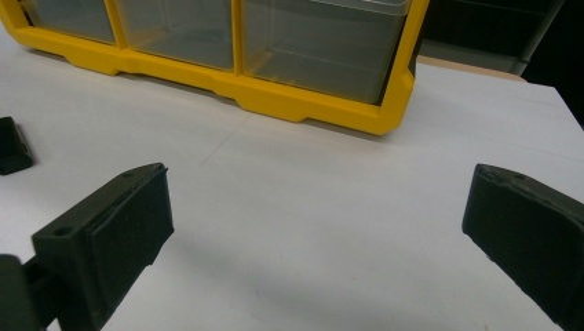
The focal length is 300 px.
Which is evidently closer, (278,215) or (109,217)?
(109,217)

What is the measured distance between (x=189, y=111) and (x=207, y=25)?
69 mm

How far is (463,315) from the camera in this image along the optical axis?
0.13 m

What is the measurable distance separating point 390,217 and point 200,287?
0.11 metres

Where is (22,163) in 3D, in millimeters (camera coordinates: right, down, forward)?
(-165, -1, 183)

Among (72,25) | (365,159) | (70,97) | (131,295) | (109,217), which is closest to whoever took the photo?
(109,217)

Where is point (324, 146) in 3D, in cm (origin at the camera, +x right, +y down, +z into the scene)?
(2.4, -1.4, 22.4)

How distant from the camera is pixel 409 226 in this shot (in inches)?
6.71

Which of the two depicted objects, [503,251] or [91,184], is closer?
[503,251]

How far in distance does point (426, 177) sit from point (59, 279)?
0.20m

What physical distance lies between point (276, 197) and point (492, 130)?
20.8 centimetres

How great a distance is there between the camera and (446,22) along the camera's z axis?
1.45m

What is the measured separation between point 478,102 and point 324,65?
18.3cm

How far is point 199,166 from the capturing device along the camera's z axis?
198 millimetres

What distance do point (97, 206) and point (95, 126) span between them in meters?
0.20

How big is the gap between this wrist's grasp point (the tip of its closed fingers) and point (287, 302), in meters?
0.06

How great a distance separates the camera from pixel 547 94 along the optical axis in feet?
1.09

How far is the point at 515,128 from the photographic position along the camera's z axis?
0.871 feet

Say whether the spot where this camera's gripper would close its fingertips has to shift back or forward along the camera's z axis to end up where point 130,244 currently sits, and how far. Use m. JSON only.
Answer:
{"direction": "back", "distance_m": 0.043}

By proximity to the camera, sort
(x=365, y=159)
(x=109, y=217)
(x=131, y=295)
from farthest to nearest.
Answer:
(x=365, y=159) > (x=131, y=295) > (x=109, y=217)

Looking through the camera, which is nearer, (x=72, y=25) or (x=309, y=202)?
(x=309, y=202)

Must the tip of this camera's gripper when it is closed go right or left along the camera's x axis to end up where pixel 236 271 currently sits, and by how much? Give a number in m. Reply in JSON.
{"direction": "left", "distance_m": 0.035}

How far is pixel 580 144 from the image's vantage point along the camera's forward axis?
0.834 feet

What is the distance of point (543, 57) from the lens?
4.193ft

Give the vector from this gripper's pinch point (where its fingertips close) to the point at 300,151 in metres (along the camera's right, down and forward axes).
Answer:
(-0.002, -0.017, 0.105)

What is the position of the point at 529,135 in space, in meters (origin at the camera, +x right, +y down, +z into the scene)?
(0.207, -0.026, 0.259)

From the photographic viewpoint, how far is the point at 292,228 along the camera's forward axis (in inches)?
6.48
